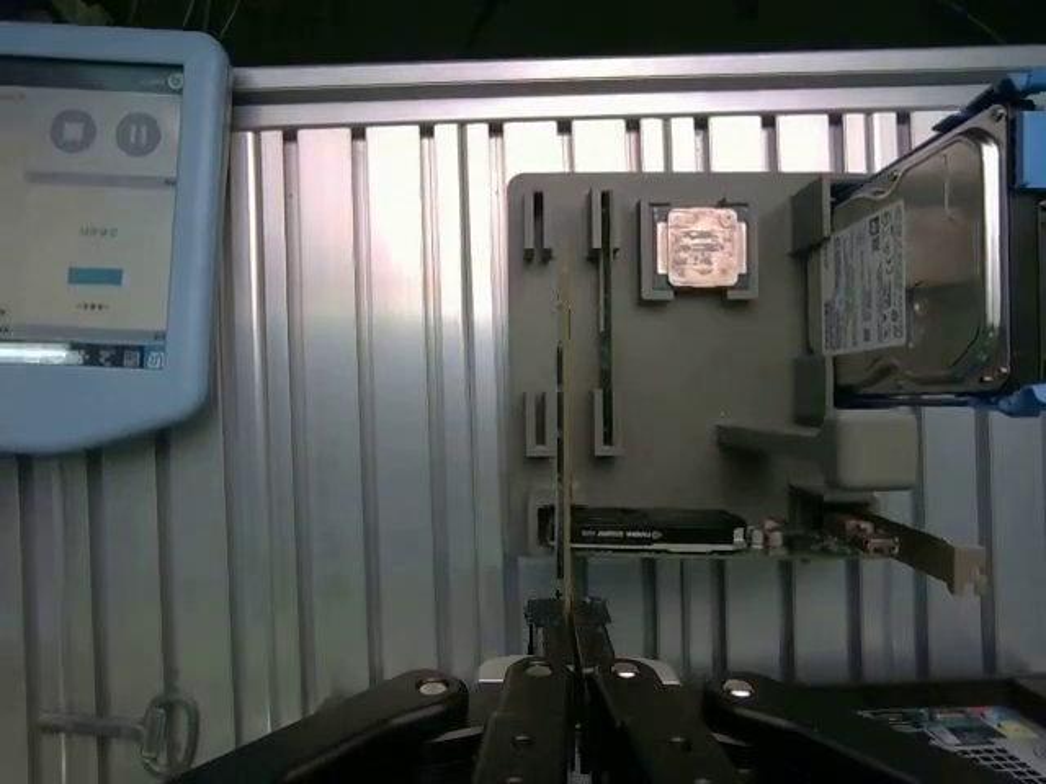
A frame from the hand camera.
<question>A hand reaching in from which edge of the photo is more likely to knock the silver hard drive, right or left?</question>
<answer>right</answer>
<question>If sunlight bounced off a mirror at the processor chip at pixel (x=706, y=245) and landed on the silver hard drive, which way in the frame would the reflected light travel, right or left?</question>
<answer>right</answer>
